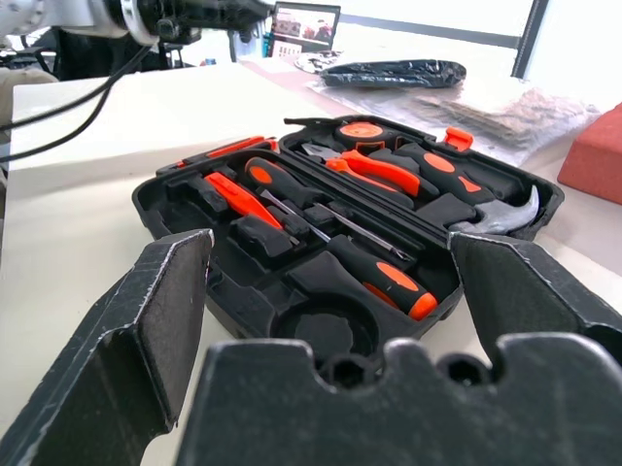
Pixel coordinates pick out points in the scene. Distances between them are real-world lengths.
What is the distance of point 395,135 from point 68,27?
306mm

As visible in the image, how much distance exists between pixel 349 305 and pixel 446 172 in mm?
179

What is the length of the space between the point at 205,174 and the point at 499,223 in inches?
9.81

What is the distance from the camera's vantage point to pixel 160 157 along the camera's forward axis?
421 mm

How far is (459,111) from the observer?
0.499 metres

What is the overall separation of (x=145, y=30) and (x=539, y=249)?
324 millimetres

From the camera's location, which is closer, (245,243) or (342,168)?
(245,243)

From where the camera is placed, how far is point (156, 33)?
0.300 meters

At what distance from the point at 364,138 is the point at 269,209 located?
15.1 centimetres

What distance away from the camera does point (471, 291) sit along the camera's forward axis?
9.1cm

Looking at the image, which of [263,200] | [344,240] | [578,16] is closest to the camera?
[344,240]

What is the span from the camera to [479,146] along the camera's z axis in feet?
1.473

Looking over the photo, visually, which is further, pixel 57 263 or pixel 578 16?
pixel 578 16

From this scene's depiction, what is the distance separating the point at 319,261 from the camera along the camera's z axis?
0.246m

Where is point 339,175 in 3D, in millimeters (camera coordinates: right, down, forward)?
(26, -47, 332)

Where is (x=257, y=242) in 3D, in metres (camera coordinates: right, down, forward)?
(-0.036, 0.008, 0.269)

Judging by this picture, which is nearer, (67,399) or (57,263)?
(67,399)

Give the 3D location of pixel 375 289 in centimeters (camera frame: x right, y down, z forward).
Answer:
(4.1, 3.6, 23.5)

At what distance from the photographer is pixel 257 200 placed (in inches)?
12.87

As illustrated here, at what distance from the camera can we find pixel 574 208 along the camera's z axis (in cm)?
35.7

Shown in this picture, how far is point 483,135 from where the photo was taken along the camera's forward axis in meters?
0.470

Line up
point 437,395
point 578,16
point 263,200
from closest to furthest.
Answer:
1. point 437,395
2. point 263,200
3. point 578,16
